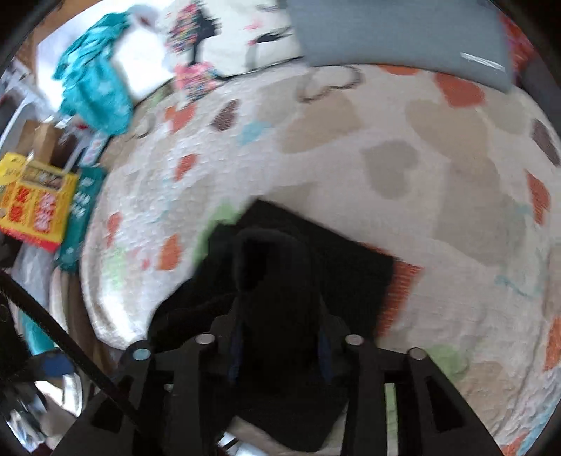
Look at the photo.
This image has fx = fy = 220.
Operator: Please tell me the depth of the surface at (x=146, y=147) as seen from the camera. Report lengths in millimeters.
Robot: The surface at (x=146, y=147) sits about 455 mm away.
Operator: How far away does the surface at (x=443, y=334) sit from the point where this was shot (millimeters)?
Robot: Estimated at 129 mm.
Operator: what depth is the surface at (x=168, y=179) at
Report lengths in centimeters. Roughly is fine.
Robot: Roughly 38 cm.
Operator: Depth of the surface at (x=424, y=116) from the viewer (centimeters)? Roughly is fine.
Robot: That's 18 cm.
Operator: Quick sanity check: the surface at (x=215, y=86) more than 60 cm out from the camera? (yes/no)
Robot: no
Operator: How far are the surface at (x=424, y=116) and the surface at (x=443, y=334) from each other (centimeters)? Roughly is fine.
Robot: Roughly 24 cm.
